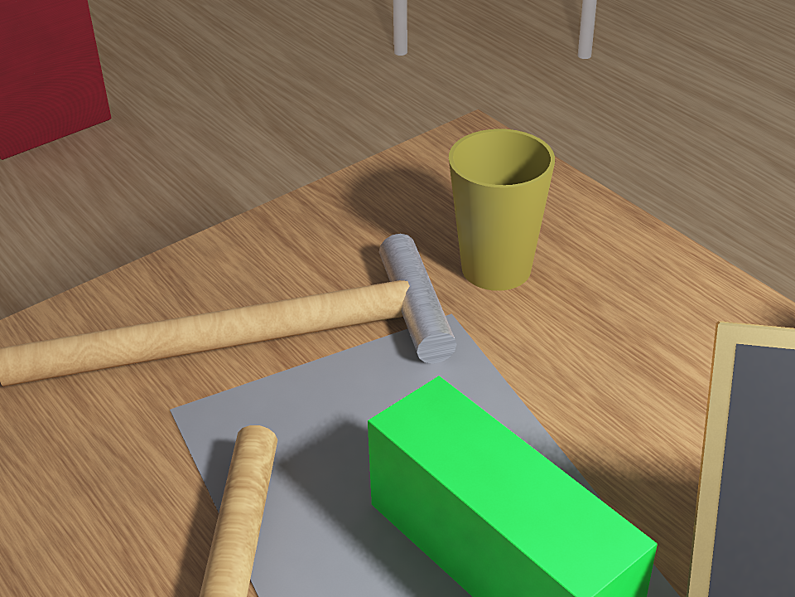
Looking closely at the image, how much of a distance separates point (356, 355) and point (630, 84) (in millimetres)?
1673

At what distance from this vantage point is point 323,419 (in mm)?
734

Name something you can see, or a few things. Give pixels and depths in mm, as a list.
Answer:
- hammer (251, 325): 773 mm

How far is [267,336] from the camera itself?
0.779 m

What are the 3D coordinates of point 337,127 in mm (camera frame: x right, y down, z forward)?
(-114, -324, 2210)

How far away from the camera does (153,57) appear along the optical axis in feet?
7.975

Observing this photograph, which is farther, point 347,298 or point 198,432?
point 347,298

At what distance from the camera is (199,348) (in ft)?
2.532

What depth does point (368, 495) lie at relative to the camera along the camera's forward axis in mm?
686

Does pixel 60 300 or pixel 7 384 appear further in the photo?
pixel 60 300

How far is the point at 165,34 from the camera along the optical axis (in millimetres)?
2509

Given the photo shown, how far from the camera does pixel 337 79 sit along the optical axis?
7.706ft

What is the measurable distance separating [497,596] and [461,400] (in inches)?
4.20

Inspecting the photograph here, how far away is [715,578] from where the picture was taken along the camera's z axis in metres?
0.548

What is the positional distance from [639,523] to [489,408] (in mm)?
123

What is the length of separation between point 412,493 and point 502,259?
229mm

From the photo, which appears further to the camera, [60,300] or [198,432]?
[60,300]

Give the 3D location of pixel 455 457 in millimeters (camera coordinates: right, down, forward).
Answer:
(31, 83, 613)
